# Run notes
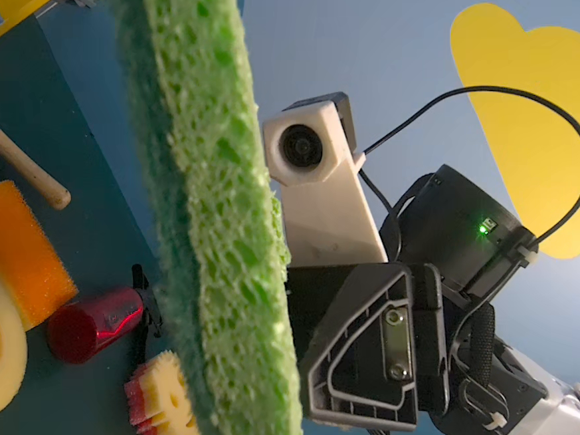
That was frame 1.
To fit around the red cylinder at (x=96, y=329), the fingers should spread 4.7 cm.
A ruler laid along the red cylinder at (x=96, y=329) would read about 10.2 cm.
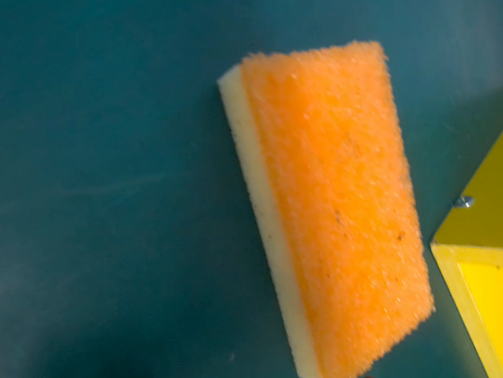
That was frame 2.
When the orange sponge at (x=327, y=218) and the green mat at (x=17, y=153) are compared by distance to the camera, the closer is the green mat.
